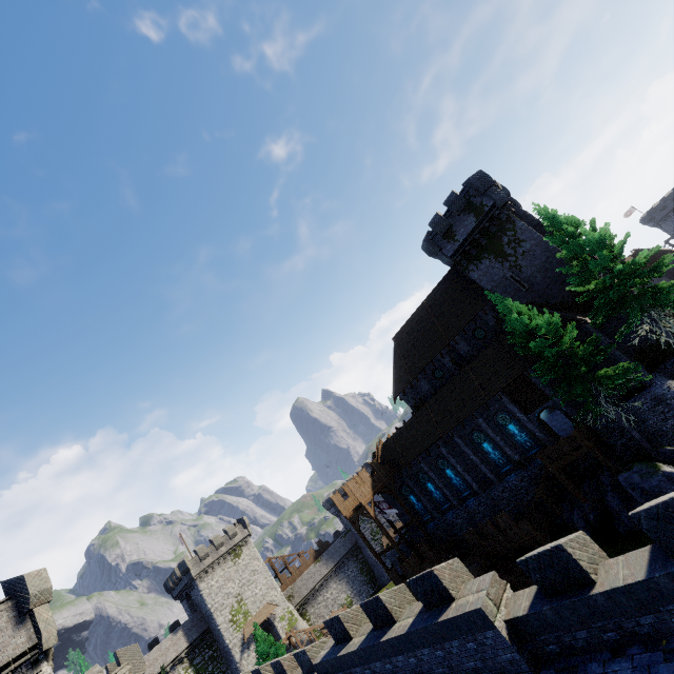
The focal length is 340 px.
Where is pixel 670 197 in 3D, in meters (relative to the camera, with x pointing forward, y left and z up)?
(72.81, -72.02, 30.15)

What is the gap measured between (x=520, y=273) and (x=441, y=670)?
88.7 ft

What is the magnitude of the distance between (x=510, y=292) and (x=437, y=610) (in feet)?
83.8

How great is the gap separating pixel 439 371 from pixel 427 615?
26.1m

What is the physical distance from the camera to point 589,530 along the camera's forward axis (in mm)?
24375

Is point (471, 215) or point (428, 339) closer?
point (471, 215)

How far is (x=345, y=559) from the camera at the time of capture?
199ft

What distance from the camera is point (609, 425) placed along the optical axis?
2373 cm

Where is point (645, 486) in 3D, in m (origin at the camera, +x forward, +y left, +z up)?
(19.48, -17.81, -8.62)

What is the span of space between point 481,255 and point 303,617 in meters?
60.0

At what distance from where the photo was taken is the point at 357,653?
12203 millimetres

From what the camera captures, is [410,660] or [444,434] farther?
[444,434]

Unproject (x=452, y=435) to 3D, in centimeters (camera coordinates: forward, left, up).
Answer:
(3103, -1062, -907)

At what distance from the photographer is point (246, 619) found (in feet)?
158

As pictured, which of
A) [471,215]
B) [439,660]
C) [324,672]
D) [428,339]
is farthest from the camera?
[428,339]

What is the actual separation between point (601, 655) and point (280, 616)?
188 ft

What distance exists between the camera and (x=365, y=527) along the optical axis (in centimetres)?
6228

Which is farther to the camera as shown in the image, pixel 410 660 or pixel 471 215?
pixel 471 215

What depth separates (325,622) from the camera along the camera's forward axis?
14.1 metres

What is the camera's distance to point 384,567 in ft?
101

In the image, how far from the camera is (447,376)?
3422 cm

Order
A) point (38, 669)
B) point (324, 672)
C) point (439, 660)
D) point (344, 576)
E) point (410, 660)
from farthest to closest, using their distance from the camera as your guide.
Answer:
point (344, 576)
point (38, 669)
point (324, 672)
point (410, 660)
point (439, 660)

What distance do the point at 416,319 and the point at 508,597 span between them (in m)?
30.2
